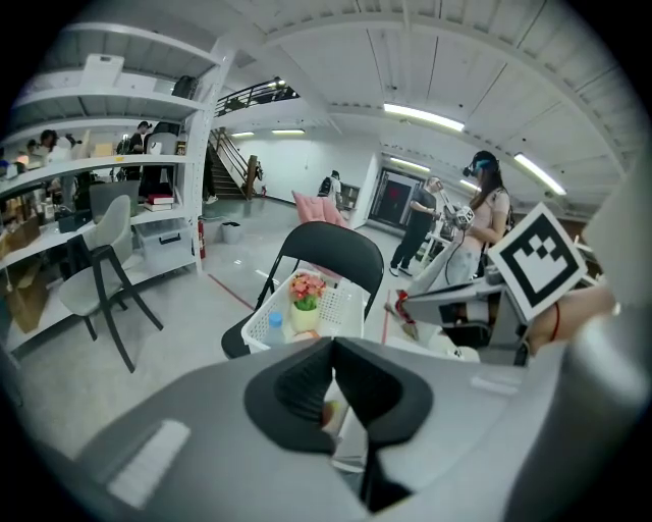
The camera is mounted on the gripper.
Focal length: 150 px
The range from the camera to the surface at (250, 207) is 354.3 centimeters.
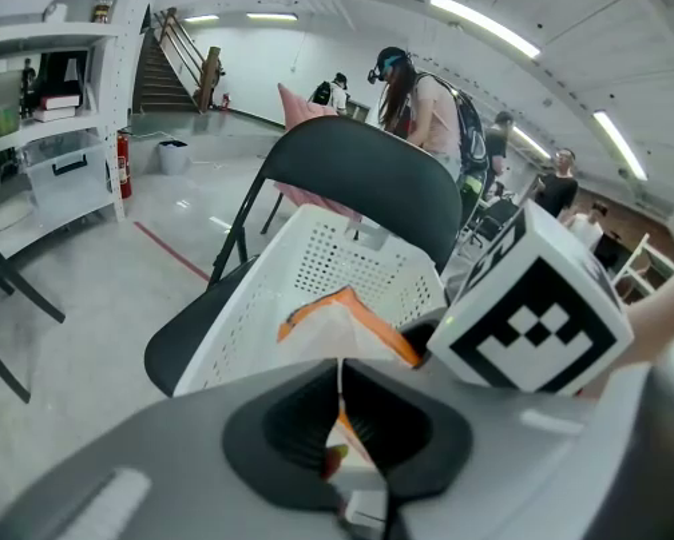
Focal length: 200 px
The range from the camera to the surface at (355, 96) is 299.0 centimeters.
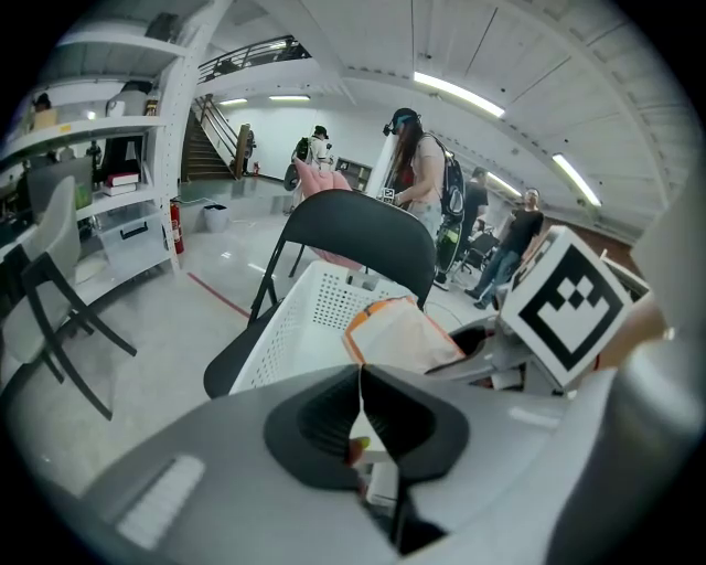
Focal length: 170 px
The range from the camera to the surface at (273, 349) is 21.8 centimeters.
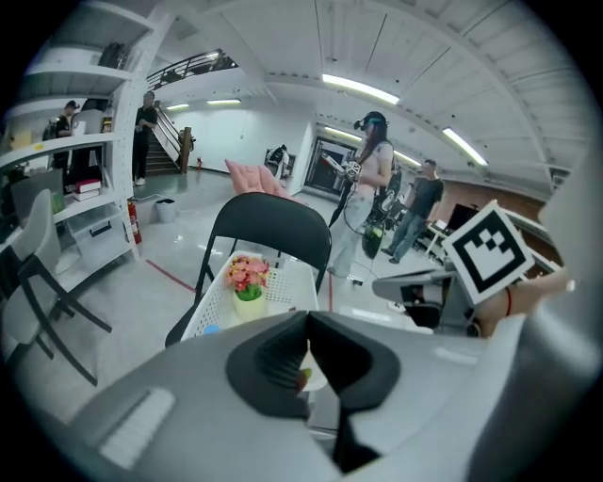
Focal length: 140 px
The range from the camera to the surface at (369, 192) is 101.1 centimeters.
